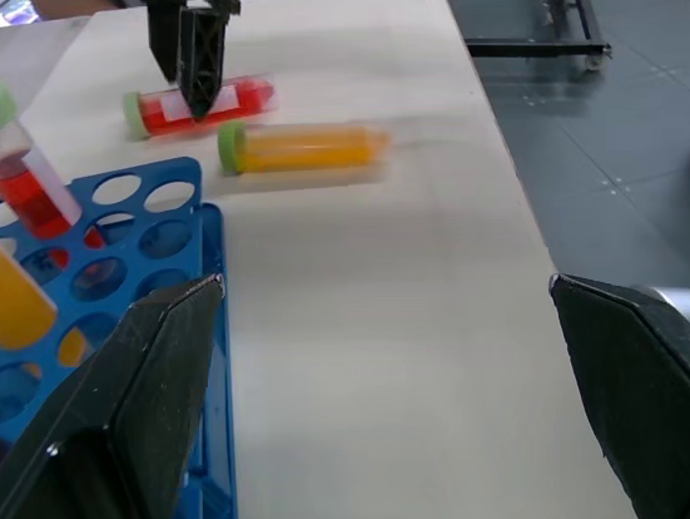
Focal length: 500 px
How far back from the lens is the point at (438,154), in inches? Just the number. 13.1
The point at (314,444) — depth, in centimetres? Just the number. 21.1
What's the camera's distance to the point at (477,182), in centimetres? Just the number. 31.1
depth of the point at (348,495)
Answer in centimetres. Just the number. 19.5
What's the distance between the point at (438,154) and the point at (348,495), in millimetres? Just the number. 224
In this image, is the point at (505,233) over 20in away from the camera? no
